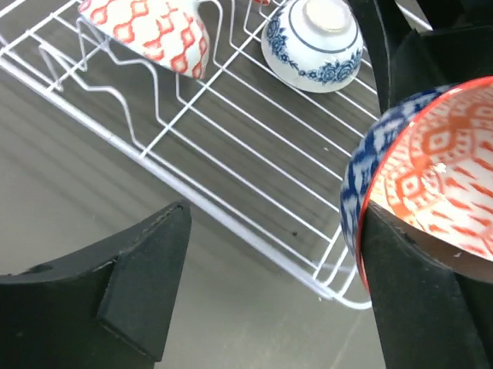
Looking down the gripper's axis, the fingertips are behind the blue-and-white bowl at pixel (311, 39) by 21.8 cm.
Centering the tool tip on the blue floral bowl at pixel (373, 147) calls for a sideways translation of 4.1 cm to the right.
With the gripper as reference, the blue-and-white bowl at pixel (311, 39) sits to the right.
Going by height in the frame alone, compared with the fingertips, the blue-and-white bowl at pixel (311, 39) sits higher.
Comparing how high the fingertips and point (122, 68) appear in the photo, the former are lower.
